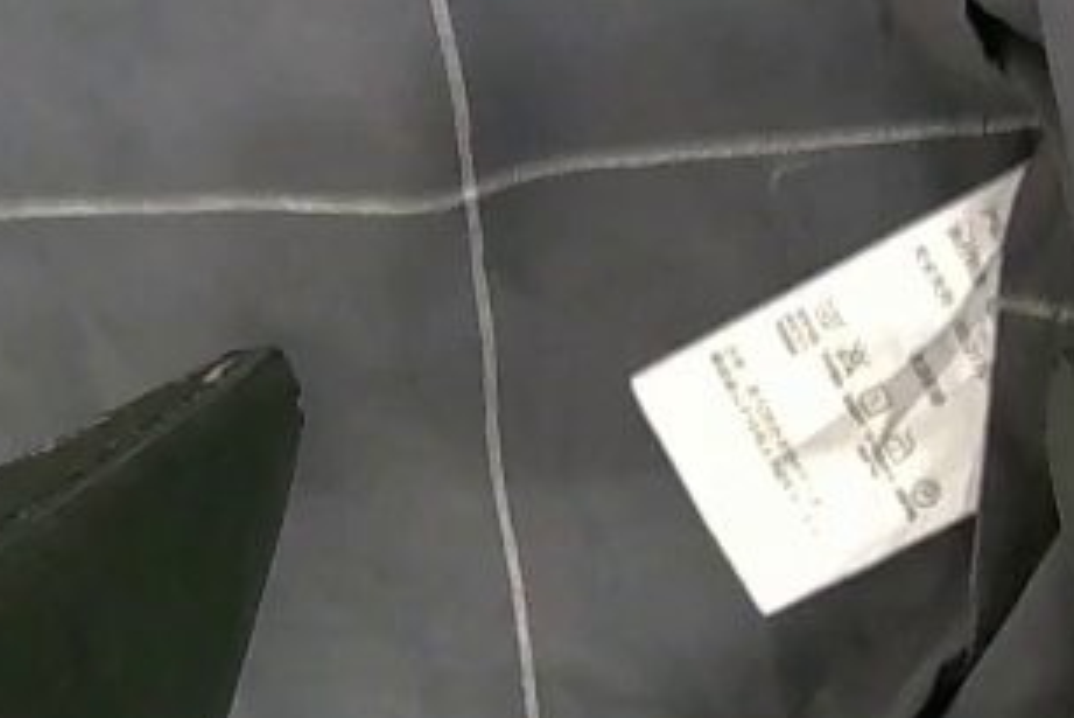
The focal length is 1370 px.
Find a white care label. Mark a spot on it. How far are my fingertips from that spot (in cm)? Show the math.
Where the fingertips would meet: at (659, 379), depth ≈ 14.9 cm
White care label: at (862, 401), depth ≈ 17.7 cm
Ahead = object depth - fingertip depth = 17.7 - 14.9 = 2.8 cm
Right of the fingertips ≈ 2.5 cm
Down from the fingertips ≈ 0.6 cm
Total distance = √(ahead² + right² + down²) = √(2.8² + 2.5² + 0.6²) = 3.8 cm
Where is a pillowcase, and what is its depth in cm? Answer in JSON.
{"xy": [288, 1], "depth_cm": 17.0}
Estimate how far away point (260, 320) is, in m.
0.182
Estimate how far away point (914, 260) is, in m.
0.174
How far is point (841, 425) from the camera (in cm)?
17.8
